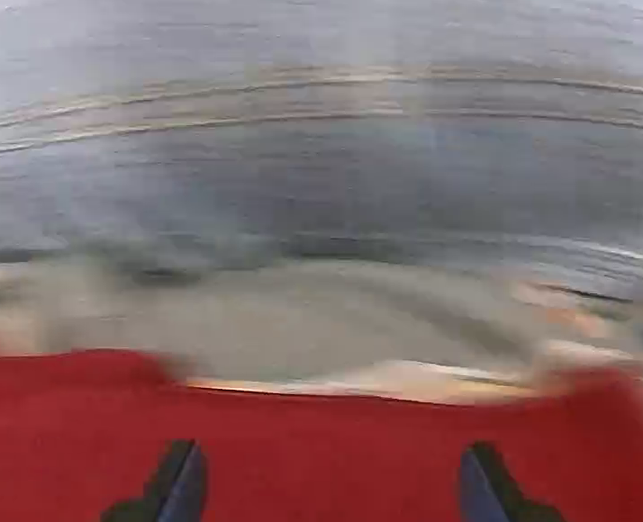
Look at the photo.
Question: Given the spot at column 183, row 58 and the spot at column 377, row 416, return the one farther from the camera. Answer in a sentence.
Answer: The spot at column 183, row 58 sits farther back.

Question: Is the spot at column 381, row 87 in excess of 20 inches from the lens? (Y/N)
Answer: N

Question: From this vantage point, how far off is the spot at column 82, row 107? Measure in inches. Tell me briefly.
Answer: 10.5 inches.

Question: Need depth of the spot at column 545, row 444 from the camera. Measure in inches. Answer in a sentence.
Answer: It's about 7.1 inches away.

